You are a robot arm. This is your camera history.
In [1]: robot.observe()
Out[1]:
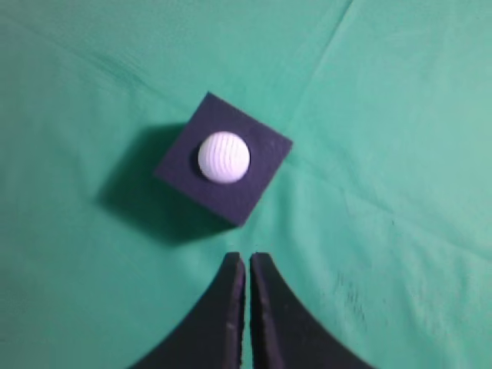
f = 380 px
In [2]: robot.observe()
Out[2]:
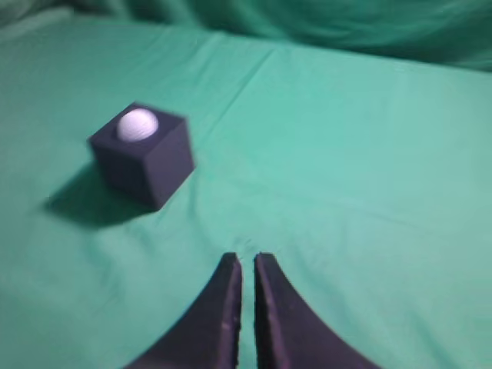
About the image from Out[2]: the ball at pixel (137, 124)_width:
43 mm
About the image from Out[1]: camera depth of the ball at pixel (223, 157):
286 mm
